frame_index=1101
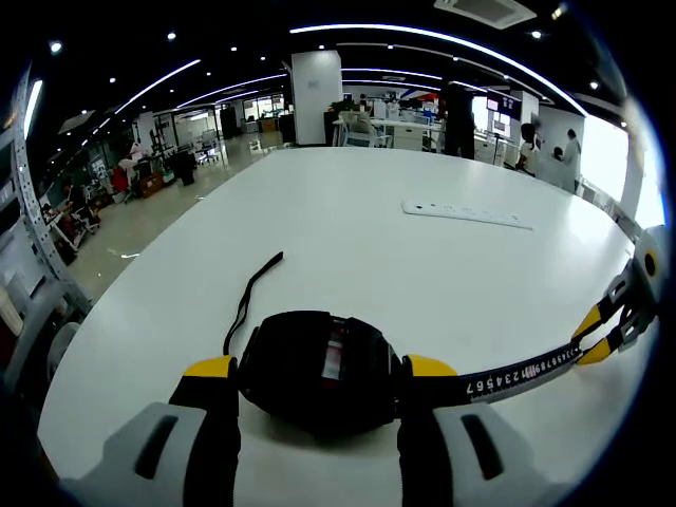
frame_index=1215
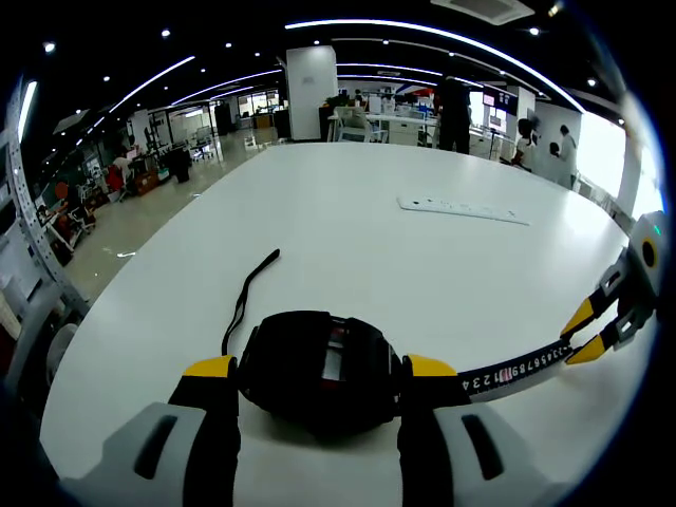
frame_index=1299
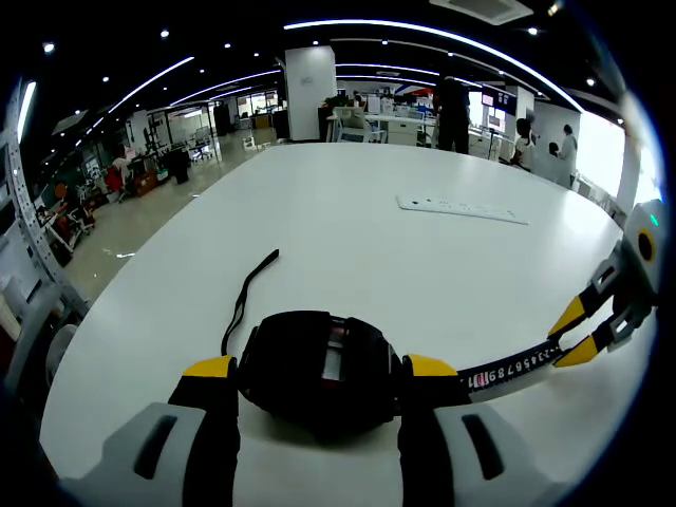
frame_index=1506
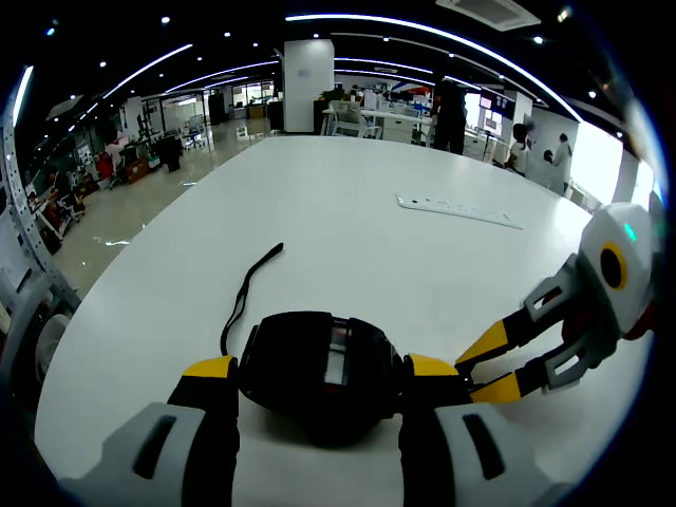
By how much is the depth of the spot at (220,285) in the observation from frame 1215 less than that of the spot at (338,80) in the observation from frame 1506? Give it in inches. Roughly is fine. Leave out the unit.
174
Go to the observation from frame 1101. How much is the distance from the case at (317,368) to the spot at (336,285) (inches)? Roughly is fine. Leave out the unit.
6
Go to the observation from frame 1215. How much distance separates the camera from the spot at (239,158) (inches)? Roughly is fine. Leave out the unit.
145
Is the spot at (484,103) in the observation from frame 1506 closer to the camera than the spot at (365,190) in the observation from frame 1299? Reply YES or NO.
NO.
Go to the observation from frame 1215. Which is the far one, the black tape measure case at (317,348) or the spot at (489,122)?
spot at (489,122)
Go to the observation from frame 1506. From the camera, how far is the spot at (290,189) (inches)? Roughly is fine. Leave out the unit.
16
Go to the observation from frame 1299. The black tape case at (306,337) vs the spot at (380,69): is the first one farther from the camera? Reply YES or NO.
NO.
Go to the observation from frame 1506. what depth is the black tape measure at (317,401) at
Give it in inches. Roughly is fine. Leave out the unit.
3
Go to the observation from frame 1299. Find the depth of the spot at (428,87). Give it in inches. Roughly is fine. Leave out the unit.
171
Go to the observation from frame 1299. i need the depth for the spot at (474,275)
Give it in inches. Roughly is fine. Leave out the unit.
9
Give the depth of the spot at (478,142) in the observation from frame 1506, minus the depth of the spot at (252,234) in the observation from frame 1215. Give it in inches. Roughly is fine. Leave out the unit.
88
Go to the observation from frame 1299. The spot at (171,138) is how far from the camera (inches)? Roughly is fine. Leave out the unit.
153
